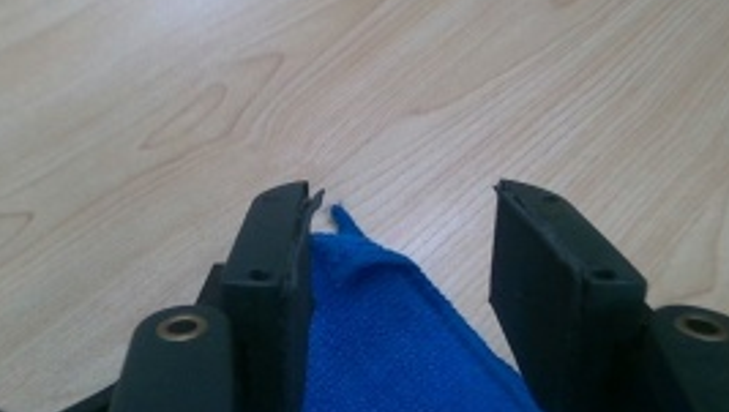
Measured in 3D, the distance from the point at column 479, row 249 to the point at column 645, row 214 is 6.2 centimeters.
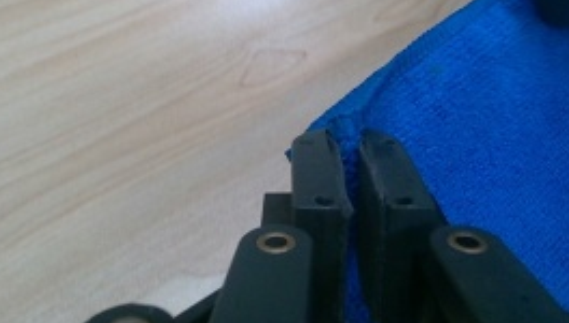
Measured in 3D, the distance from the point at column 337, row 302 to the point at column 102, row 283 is 8.5 centimeters.
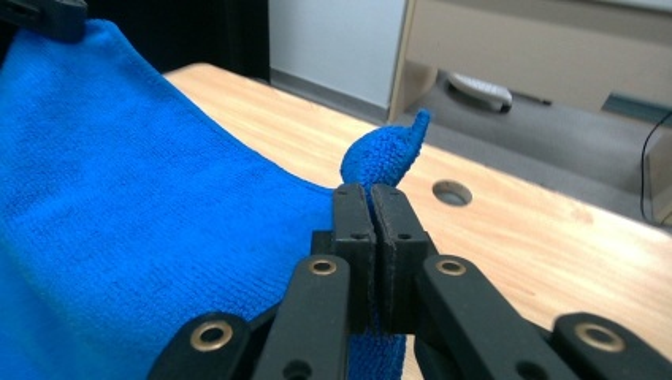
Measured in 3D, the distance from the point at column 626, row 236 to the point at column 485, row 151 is 125.2 centimeters.
